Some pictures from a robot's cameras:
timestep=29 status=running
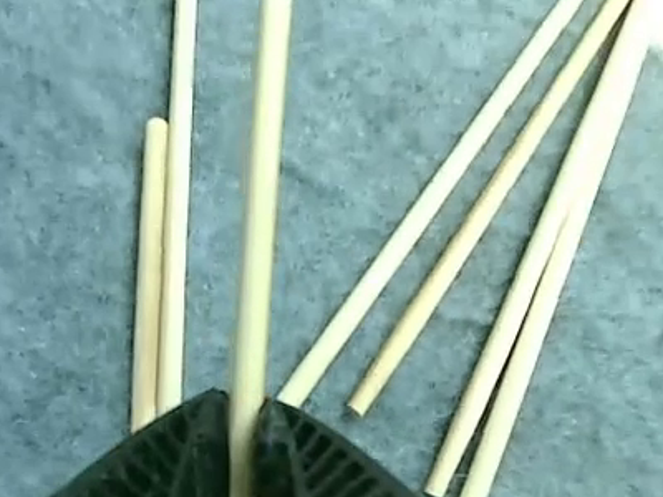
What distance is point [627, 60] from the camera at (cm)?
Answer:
Measured from the camera, point [627, 60] is 21.4cm away.
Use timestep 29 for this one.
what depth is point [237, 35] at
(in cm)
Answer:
Point [237, 35] sits 19.8cm from the camera.
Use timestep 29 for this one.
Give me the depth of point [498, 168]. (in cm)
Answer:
In camera coordinates, point [498, 168] has a depth of 19.8cm.
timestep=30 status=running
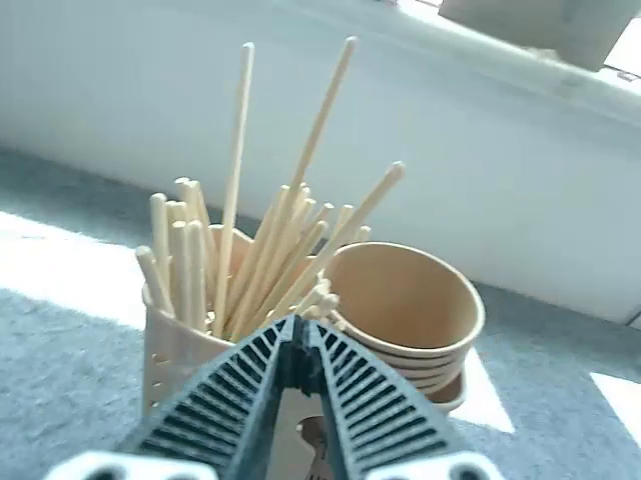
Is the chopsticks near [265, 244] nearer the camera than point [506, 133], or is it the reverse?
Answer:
Of the chopsticks near [265, 244] and point [506, 133], the shallower in depth is the chopsticks near [265, 244].
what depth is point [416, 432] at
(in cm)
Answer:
As far as I can tell, point [416, 432] is 8.5cm from the camera.
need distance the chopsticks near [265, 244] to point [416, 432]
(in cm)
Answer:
The real-world distance between the chopsticks near [265, 244] and point [416, 432] is approximately 15.5cm.
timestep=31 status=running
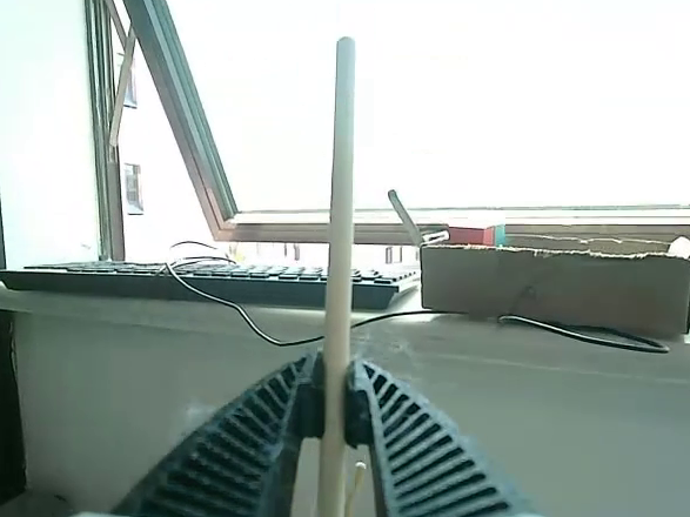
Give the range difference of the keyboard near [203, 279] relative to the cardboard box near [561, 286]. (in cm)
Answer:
The depth gap between the cardboard box near [561, 286] and the farther keyboard near [203, 279] is 13.4cm.
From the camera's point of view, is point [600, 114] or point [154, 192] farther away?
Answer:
Comparing point [600, 114] and point [154, 192], the more distant object is point [154, 192].
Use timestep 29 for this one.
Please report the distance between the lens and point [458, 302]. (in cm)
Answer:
The z-distance from the camera to point [458, 302] is 18.6cm.
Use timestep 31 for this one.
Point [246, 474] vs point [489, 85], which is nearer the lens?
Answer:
Comparing point [246, 474] and point [489, 85], the smaller distance from the camera belongs to point [246, 474].
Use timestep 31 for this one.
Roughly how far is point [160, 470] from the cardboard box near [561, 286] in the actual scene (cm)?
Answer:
The distance of point [160, 470] from the cardboard box near [561, 286] is about 32.1cm.
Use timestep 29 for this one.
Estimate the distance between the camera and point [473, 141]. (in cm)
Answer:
Point [473, 141] is at a depth of 19.9cm.
